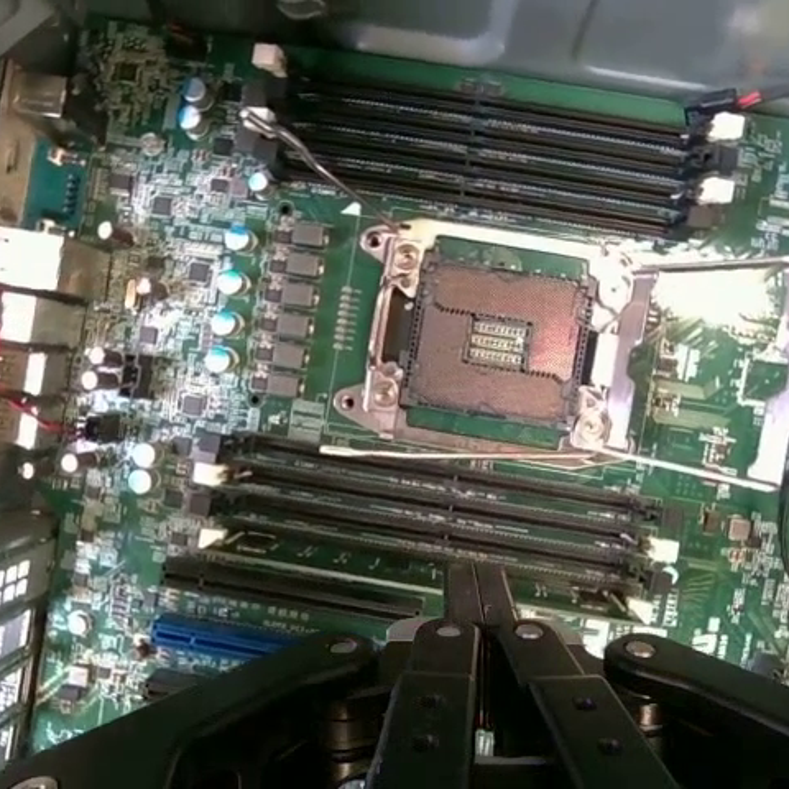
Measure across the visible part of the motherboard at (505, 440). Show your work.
Real span ≈ 22.7 cm
Endpoints: (44, 380), (779, 477)
Span in pixels = √((779 - 44)² + (477 - 380)²) = 741 px
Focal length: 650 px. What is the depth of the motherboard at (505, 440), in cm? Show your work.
Depth = focal length × real span / span in pixels = 650 × 22.7 / 741 = 19.9 cm
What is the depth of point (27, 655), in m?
0.224
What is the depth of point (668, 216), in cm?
21.5
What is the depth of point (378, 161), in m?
0.221
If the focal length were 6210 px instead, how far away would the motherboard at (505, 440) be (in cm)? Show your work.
Depth = focal length × real span / span in pixels = 6210 × 22.7 / 741 = 190.2 cm
